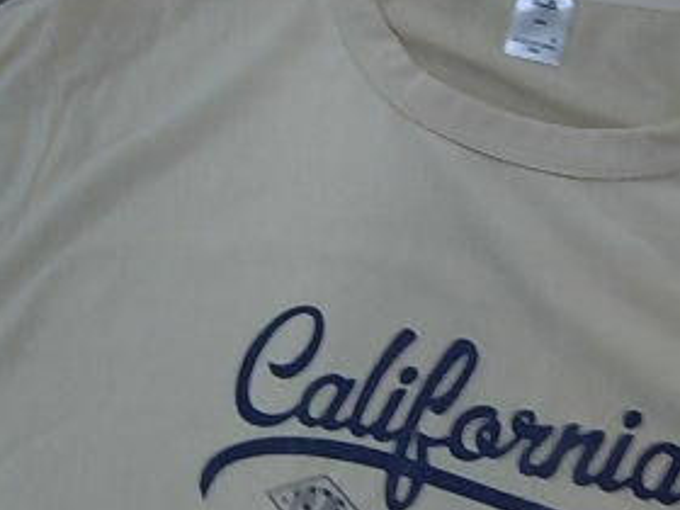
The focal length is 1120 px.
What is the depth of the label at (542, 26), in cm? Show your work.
True size ≈ 2.2 cm
Edge pixels: (510, 19), (567, 33)
Apparent size = √((567 − 510)² + (33 − 19)²) = 59 px
Distance = focal length × true size ÷ apparent size = 1120 × 2.2 ÷ 59 = 41.8 cm
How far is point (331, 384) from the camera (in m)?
0.409
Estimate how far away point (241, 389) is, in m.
0.418
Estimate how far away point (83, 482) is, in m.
0.424
